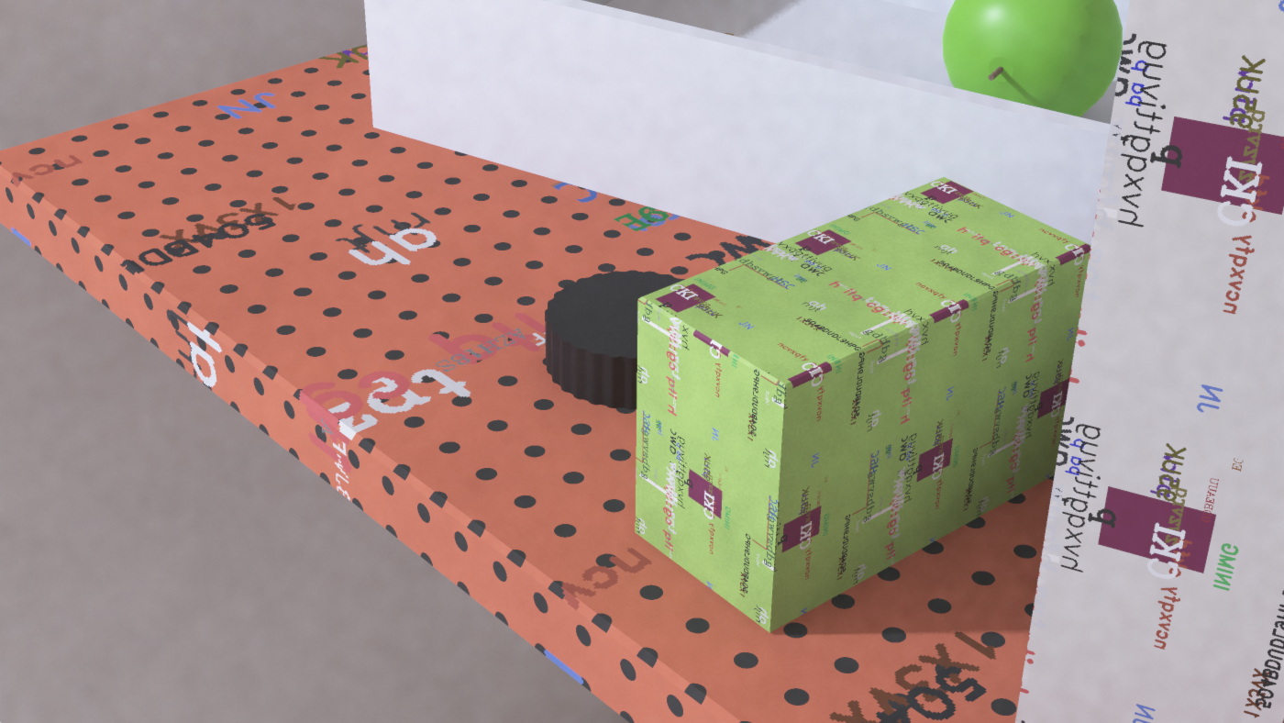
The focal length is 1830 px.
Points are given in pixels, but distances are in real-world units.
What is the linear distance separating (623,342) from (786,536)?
0.420 ft

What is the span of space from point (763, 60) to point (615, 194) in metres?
0.095

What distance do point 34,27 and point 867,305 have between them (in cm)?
52.8

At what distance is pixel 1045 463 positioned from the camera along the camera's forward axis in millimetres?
560

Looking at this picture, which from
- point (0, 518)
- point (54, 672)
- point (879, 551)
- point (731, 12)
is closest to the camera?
point (879, 551)

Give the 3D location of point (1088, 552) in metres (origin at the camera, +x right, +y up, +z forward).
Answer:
(0.101, -0.043, 0.413)

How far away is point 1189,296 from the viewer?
37.3cm

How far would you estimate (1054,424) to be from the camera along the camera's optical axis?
554 mm

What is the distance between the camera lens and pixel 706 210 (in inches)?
27.85

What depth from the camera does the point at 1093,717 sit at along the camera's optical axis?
1.426 feet

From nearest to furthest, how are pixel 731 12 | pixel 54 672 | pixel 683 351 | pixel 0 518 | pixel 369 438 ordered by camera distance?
pixel 683 351
pixel 369 438
pixel 731 12
pixel 0 518
pixel 54 672

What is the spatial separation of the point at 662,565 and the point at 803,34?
0.411 metres

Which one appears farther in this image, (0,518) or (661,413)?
(0,518)

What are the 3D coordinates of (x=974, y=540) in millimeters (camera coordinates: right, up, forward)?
(98, -53, 539)

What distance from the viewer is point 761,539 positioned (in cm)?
49.0

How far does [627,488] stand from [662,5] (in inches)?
15.92

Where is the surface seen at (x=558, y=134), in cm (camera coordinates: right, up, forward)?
(-3.3, 9.0, 73.0)

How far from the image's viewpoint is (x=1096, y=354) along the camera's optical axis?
0.388m

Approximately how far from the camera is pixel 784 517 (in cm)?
48.3

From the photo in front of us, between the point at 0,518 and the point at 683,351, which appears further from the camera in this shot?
the point at 0,518

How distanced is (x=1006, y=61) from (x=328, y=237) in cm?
28.0

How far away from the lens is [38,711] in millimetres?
1034

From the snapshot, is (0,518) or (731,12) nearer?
(731,12)
